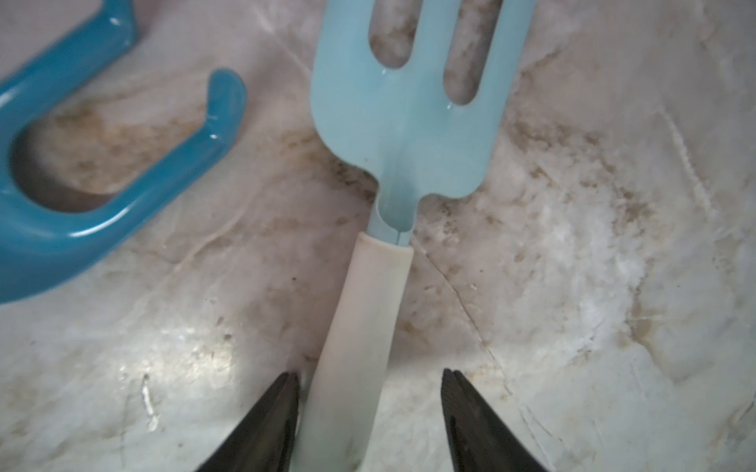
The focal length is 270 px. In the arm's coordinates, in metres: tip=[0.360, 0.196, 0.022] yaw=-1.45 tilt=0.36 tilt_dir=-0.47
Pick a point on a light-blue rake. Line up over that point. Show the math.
Light-blue rake: at (409, 123)
Going straight down, the gripper lands at: (369, 369)
Offset right in the image ≈ 0.010 m
Offset up in the image ≈ 0.083 m
Image right, in the arm's axes = (cos(yaw), sin(yaw)) = (cos(-1.45), sin(-1.45)) = (0.121, -0.993)
Image up, in the arm's axes = (-sin(yaw), cos(yaw)) = (0.993, 0.121)
Move = offset right · image right + offset up · image up = 0.010 · (0.121, -0.993) + 0.083 · (0.993, 0.121) = (0.084, 0.000) m
Target = tip + move = (0.360, 0.196) + (0.084, 0.000) = (0.444, 0.196) m
Distance to move = √(0.084² + 0.000²) = 0.084 m
Lined up before moving (within 0.02 m)? 0.084 ≥ 0.02, so no
